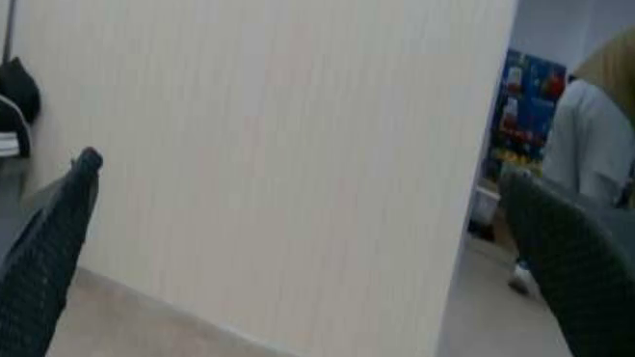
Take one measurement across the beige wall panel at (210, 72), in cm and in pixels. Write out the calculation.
Physical span ≈ 124.4 cm
Edge pixels: (16, 38), (485, 121)
Span in the image = √((485 - 16)² + (121 - 38)²) = 476 px
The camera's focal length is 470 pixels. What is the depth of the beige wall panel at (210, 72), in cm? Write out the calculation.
Depth = focal length × physical span / span in the image = 470 × 124.4 / 476 = 122.8 cm
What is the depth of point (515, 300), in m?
2.492
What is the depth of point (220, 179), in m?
1.250
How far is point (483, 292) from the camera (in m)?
2.412
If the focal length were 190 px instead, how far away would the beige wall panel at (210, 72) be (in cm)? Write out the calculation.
Depth = focal length × physical span / span in the image = 190 × 124.4 / 476 = 49.7 cm
